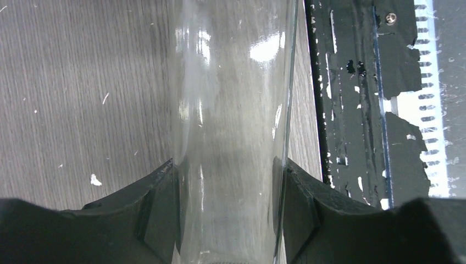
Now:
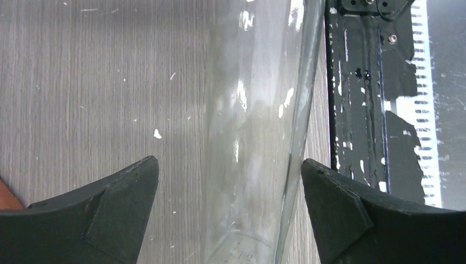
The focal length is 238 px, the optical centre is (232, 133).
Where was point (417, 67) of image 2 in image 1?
[421, 53]
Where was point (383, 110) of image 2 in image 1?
[383, 111]
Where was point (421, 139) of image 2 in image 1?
[427, 141]
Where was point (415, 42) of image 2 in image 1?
[417, 20]
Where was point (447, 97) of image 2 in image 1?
[455, 87]
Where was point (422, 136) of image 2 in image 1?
[428, 137]
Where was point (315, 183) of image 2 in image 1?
on the gripper
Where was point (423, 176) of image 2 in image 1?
[431, 186]
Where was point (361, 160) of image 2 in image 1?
[359, 177]
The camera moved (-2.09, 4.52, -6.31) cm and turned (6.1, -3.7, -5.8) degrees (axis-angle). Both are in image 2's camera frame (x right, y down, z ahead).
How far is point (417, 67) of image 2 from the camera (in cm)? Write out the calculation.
Match in image 1: (421, 53)
Lens distortion: small
Corrected for the turn = (421, 53) rotated by (-6.1, 3.7, 5.8) degrees = (448, 97)
Shift in x = 448 - 417 = 31 px
Pixels from centre = 448 - 232 = 216 px
Depth = (focal length * move right - pixels from centre * move ahead) / shift = (238 * (-2.09) - 216 * (-6.31)) / 31 = (-497.42 - (-1362.96)) / 31 = 865.54 / 31 = 27.9 cm
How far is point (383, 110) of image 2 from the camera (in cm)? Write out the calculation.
Match in image 1: (383, 111)
Lens distortion: small
Corrected for the turn = (383, 111) rotated by (-6.1, 3.7, 5.8) degrees = (406, 153)
Shift in y = 153 - 110 = 43 px
Pixels from centre = 153 - 133 = 20 px
Depth = (focal length * move down - pixels from centre * move ahead) / shift = (238 * 4.52 - 20 * (-6.31)) / 43 = (1075.76 - (-126.2)) / 43 = 1201.96 / 43 = 28.0 cm
